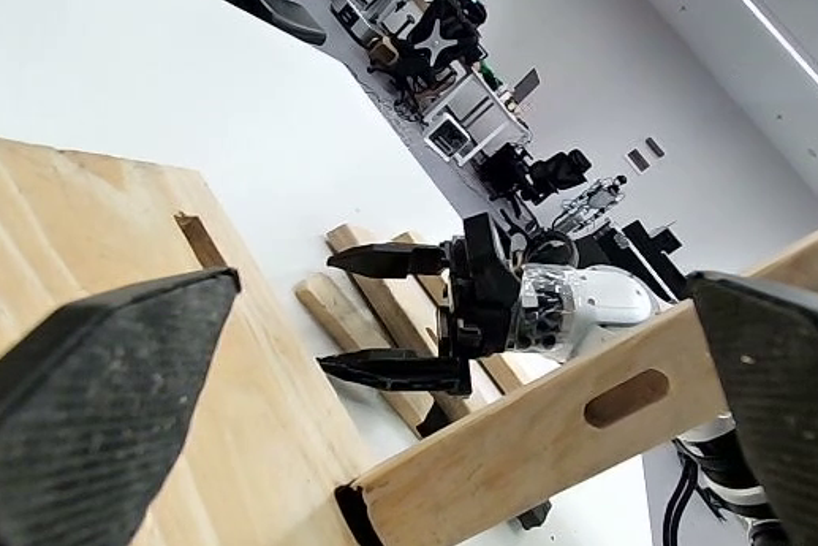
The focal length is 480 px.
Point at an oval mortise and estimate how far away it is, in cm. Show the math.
Location: (646, 390)
Endpoints: (585, 418), (667, 377)
Apparent size = √((667 − 585)² + (418 − 377)²) = 92 px
True size ≈ 3.6 cm
Distance = focal length × true size / apparent size = 480 × 3.6 / 92 = 18.8 cm
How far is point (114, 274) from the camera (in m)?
0.175
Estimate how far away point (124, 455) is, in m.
0.060
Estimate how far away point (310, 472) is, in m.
0.186
